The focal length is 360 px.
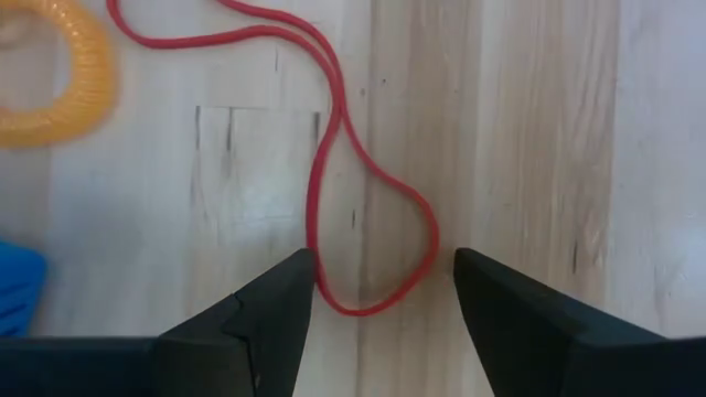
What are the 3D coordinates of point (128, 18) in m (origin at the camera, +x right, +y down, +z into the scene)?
(-0.065, -0.053, 0.102)

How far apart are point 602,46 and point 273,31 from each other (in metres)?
0.098

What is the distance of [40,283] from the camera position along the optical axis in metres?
0.100

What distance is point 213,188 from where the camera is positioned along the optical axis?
4.06 inches

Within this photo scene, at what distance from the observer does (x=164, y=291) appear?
0.103m

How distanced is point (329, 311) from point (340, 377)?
20 mm

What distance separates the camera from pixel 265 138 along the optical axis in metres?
0.103

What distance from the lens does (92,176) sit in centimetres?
10.2

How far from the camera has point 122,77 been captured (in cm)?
10.2

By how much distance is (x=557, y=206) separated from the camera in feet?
0.349

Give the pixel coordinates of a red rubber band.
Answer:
(330, 131)

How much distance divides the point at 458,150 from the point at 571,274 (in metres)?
0.051

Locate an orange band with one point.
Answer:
(51,82)

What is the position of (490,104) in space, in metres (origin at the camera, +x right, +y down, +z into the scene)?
(0.040, -0.029, 0.105)

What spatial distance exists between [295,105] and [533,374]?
0.088 m

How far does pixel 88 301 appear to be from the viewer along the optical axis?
0.102 meters
